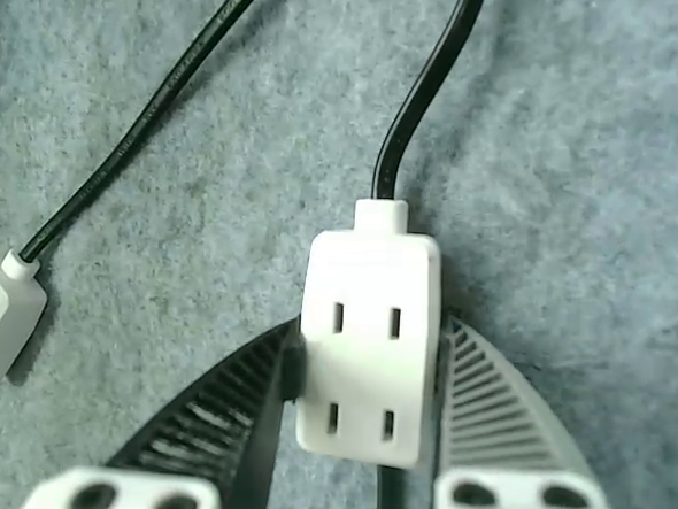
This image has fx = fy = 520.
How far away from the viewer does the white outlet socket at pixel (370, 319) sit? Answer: 4.4 inches
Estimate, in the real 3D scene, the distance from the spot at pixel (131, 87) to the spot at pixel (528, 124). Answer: 4.6 inches
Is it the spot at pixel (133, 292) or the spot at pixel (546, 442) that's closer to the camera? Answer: the spot at pixel (546, 442)
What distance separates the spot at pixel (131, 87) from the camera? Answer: 6.2 inches
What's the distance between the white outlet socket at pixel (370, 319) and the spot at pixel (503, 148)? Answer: 1.8 inches
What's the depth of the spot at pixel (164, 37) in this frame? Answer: 5.9 inches
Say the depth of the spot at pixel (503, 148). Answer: 4.4 inches
